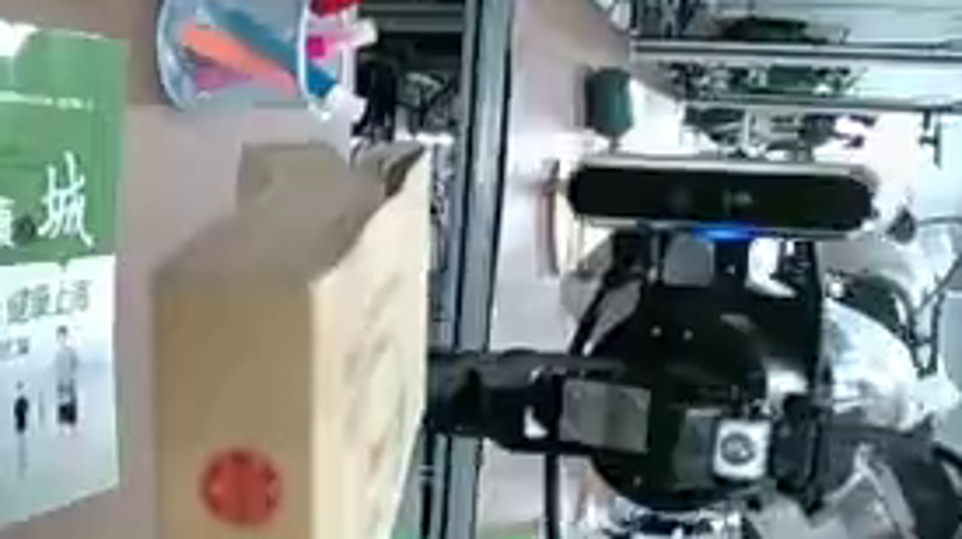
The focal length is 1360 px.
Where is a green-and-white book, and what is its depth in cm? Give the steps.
Pixel: (8, 110)
Opposite edges: (4, 527), (10, 23)
Apparent size = √((10 − 4)² + (527 − 23)²) = 504 px
True size ≈ 23.6 cm
Depth = focal length × true size ÷ apparent size = 1360 × 23.6 ÷ 504 = 63.7 cm
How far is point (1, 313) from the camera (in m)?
0.638
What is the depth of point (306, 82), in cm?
83.2
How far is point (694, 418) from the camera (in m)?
0.458
